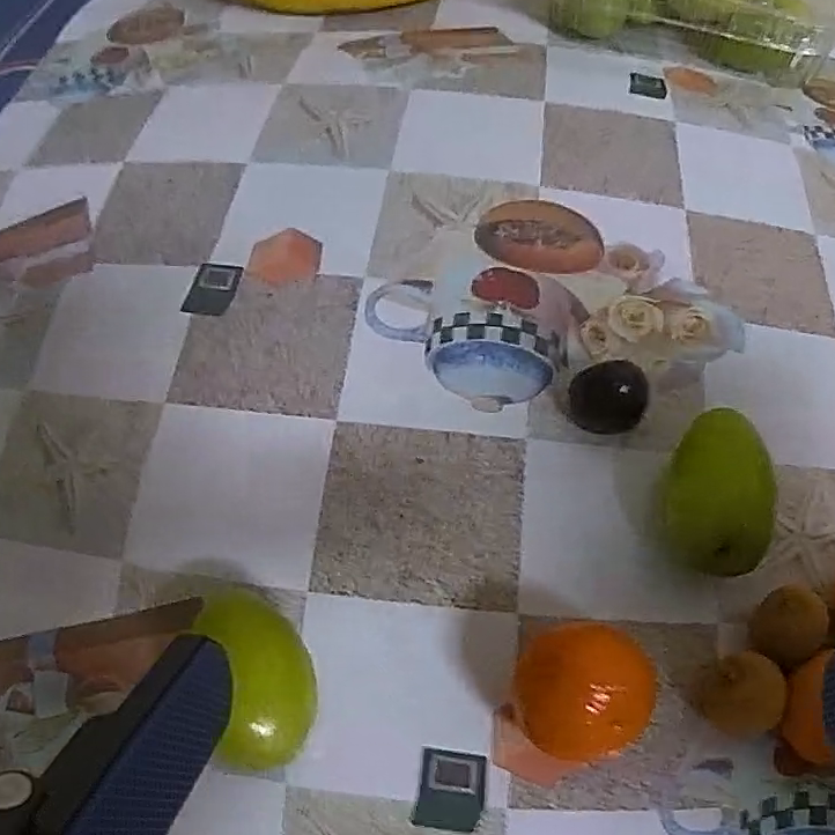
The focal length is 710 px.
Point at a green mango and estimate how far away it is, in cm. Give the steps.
Pixel: (723, 481)
Opposite edges: (718, 408), (718, 575)
Apparent size = 575 - 408 = 167 px
Actual size ≈ 5.5 cm
Depth = focal length · actual size / apparent size = 710 · 5.5 / 167 = 23.4 cm
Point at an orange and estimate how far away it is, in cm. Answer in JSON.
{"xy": [581, 674], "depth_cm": 18.1}
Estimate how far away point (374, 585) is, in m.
0.22
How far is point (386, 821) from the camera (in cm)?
18.6
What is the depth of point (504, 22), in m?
0.37
